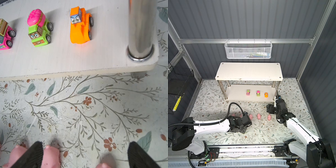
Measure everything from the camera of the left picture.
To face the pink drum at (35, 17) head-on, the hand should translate 7.5 cm left and 9.0 cm up.
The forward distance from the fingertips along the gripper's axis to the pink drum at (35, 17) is 14.3 cm.
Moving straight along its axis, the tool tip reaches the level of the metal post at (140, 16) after 3.4 cm.
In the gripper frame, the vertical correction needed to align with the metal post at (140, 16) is 8.9 cm up.
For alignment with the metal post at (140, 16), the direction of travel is right.
